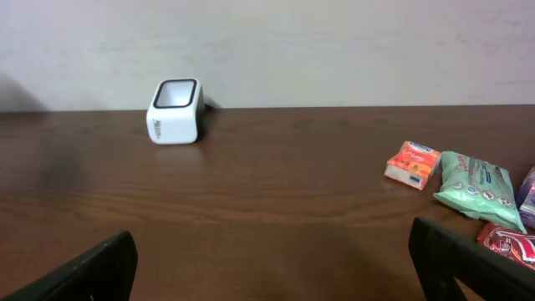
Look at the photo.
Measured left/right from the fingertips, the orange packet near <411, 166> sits 197 millimeters right.
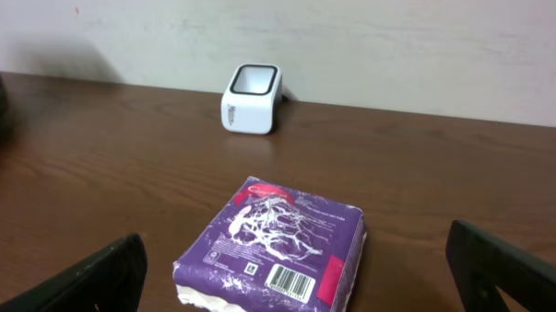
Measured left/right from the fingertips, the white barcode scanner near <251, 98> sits 61 millimeters left.
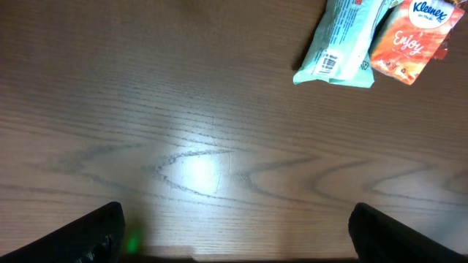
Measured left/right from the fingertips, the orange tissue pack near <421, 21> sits 175 millimeters right.
